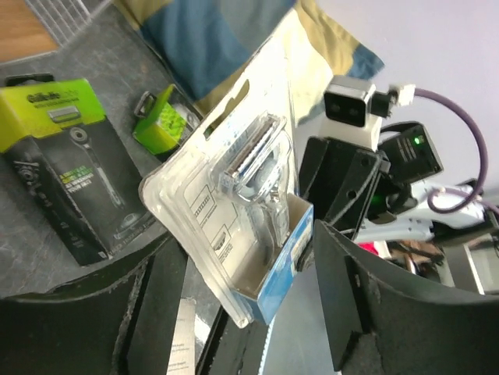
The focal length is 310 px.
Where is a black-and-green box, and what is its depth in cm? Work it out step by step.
Location: (61, 144)
Endpoints: (26, 85), (118, 250)
Size in the image = √((118 - 26)² + (250 - 85)²) = 189 px
Real size ≈ 18.0 cm
Depth = focal length · real size / size in the image = 310 · 18.0 / 189 = 29.5 cm
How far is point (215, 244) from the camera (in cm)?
15.8
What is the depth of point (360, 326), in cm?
8.3
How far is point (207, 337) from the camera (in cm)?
45.7
